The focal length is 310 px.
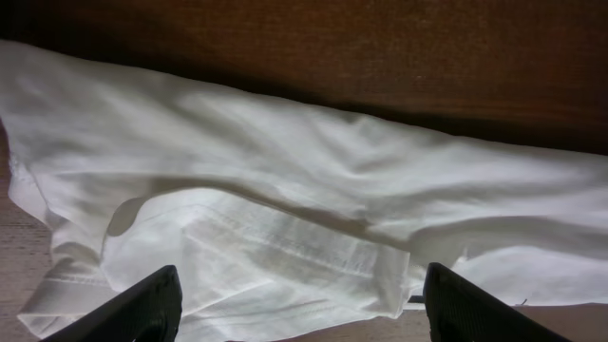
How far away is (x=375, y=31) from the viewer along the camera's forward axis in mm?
169

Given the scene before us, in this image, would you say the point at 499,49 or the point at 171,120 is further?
the point at 499,49

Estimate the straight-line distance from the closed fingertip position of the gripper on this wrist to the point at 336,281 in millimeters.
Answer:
92

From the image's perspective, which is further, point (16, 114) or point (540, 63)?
point (540, 63)

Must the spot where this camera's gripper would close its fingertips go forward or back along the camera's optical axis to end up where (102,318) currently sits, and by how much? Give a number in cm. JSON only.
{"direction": "back", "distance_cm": 3.3}

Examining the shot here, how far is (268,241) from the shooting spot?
0.180 meters

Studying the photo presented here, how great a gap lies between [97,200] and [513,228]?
0.879 ft

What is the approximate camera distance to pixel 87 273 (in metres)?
0.172

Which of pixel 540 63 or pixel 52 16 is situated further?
pixel 540 63

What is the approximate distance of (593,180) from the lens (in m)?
0.210

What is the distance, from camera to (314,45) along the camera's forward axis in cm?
16.6

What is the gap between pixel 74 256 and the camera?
0.562ft

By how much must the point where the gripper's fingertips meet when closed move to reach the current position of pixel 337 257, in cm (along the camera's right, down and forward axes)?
(2.0, 1.7, 8.8)

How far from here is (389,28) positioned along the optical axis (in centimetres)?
16.9

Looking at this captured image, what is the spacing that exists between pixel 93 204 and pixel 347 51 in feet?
0.520

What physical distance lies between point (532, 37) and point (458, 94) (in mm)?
54

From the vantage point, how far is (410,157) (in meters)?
0.185

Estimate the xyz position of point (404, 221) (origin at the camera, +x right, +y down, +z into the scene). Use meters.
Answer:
(0.065, 0.033, 0.202)

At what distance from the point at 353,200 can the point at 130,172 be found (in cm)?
12.8

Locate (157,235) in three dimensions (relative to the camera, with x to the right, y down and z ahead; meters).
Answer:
(-0.081, 0.035, 0.167)

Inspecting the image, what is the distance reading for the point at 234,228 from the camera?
177mm

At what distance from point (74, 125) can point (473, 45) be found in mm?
218

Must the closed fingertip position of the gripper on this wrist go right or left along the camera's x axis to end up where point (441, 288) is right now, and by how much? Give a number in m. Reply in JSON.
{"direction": "right", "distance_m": 0.038}

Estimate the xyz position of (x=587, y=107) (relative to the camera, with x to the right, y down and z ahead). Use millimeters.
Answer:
(190, -43, 206)

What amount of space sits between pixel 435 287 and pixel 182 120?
13.3cm
